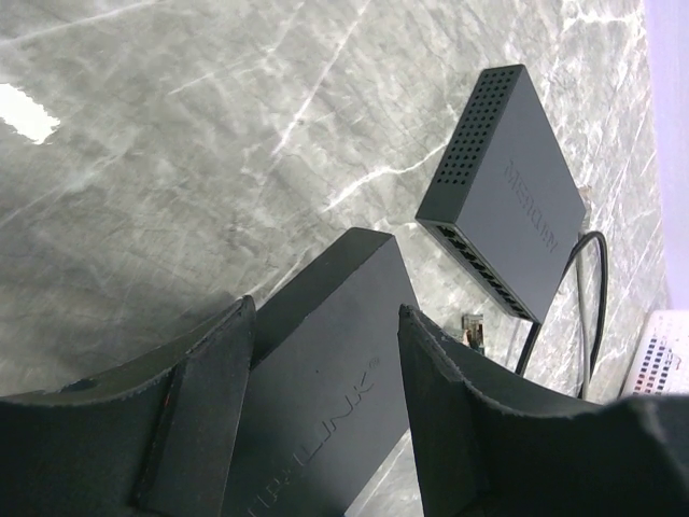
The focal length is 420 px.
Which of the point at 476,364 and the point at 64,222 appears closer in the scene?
the point at 476,364

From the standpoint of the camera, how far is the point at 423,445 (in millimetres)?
107

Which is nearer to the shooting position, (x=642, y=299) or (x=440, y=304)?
(x=440, y=304)

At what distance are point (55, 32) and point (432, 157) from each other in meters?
0.170

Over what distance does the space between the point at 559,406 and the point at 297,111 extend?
0.137m

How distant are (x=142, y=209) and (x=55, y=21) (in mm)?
53

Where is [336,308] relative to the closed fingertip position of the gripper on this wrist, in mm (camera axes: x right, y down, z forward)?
(3, 0, 13)

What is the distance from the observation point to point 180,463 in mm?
84

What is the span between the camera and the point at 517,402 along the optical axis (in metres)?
0.067

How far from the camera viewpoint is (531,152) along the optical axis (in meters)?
0.248

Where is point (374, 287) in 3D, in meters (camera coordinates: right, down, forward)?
(0.013, 0.011, 0.175)

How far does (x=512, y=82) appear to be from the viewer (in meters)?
0.223

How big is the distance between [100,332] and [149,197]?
0.045 metres

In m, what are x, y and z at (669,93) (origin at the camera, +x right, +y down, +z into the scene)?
(0.373, -0.192, 0.477)

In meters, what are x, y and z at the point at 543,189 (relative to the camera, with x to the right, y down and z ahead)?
(0.128, -0.046, 0.269)

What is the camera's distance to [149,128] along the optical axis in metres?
0.129

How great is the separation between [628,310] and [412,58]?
57.9 centimetres

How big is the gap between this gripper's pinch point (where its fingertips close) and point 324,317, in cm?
1.0

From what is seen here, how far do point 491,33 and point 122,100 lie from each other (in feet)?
0.690

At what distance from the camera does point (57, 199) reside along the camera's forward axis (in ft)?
0.382

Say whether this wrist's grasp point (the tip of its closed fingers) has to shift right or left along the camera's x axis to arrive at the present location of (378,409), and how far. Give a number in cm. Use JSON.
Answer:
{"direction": "right", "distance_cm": 2.2}

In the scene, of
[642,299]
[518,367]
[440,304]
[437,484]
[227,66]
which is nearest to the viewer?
[437,484]

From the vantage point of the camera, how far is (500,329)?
324mm

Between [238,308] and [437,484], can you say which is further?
[238,308]

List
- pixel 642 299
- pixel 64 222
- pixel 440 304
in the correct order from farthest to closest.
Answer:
pixel 642 299, pixel 440 304, pixel 64 222

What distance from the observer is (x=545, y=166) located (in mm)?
264

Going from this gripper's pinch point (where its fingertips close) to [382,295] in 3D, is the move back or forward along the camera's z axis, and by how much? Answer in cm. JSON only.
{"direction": "forward", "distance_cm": 3.0}
